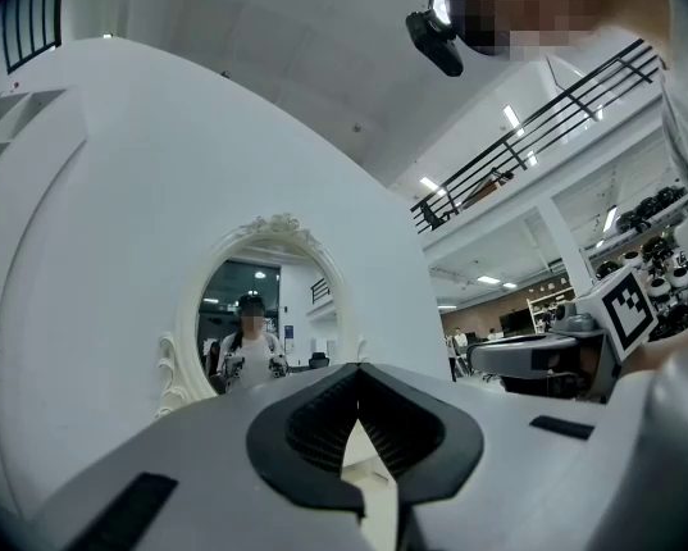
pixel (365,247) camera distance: 35 inches.
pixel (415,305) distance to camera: 37 inches.
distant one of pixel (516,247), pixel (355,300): Pixel (516,247).
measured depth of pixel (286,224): 26 inches.
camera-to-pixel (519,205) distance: 81 inches.
